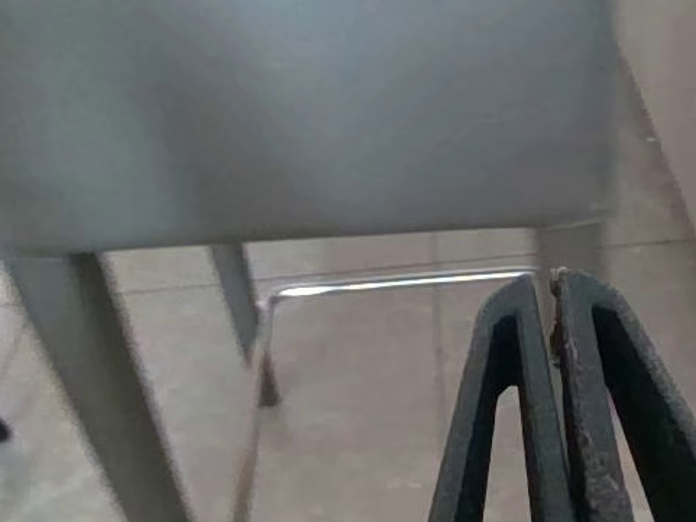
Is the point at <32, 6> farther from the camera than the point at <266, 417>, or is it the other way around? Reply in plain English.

The point at <266, 417> is farther.

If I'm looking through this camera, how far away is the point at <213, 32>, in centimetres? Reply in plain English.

Its depth is about 48.5 cm.

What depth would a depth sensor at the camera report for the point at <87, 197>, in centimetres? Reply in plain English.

55.5 cm.

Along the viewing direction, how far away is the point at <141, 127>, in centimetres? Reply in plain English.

52.3 cm, roughly.

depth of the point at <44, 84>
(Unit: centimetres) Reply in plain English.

About 51.4 cm.

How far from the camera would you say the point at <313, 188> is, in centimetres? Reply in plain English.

The depth is 53.5 cm.

